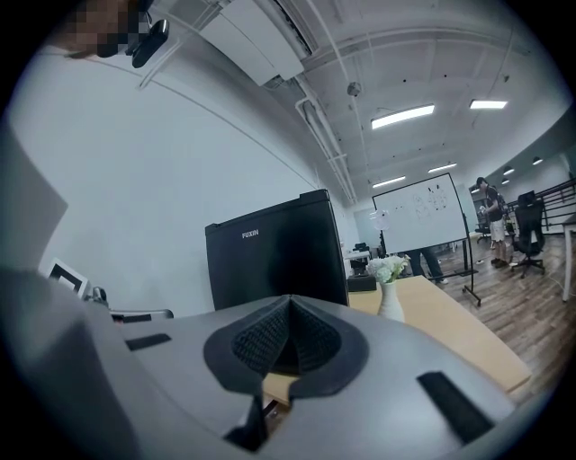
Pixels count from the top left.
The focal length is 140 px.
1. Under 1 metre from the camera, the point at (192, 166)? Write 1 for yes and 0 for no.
1
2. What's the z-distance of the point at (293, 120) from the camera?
About 2.13 metres.
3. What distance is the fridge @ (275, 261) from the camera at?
About 0.32 metres.
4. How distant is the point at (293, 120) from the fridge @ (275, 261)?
About 2.78 metres.
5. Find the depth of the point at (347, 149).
About 3.57 metres.
